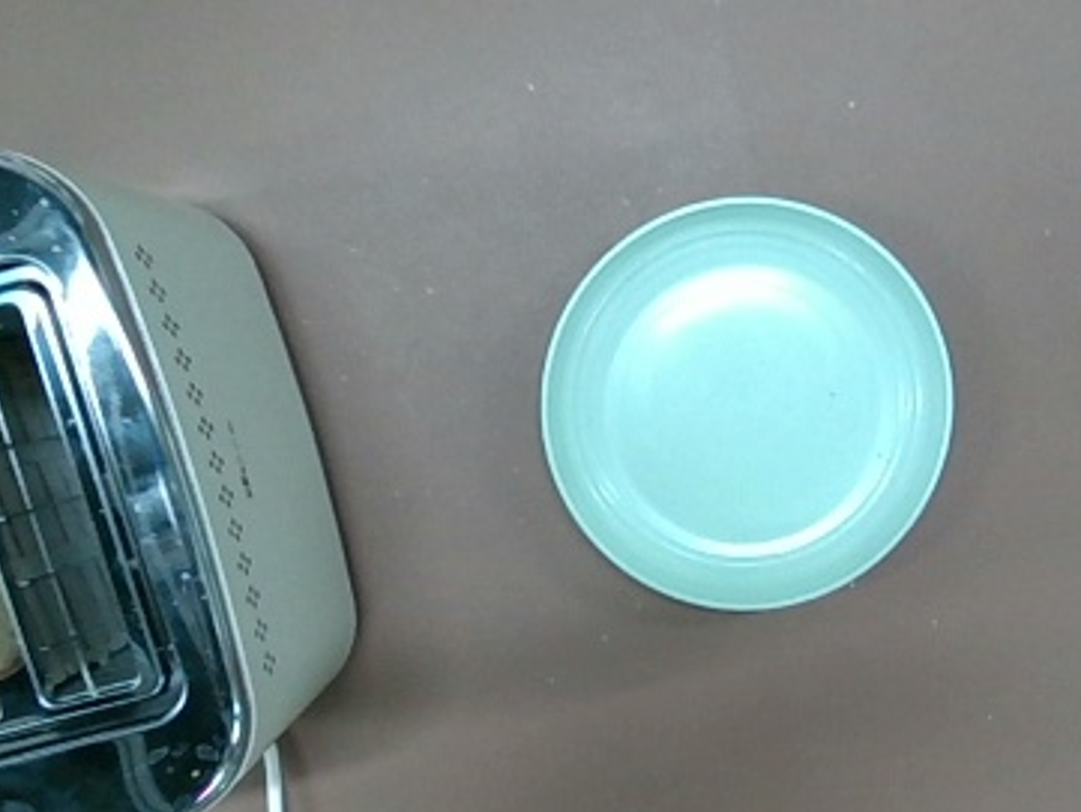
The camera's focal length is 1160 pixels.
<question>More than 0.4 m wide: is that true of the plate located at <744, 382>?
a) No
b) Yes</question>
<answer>a</answer>
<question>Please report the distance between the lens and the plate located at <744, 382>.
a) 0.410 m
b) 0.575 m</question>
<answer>b</answer>
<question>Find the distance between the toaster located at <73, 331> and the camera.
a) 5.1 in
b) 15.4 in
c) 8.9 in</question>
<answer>b</answer>
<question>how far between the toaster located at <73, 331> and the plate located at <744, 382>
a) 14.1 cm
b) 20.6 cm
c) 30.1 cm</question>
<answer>c</answer>
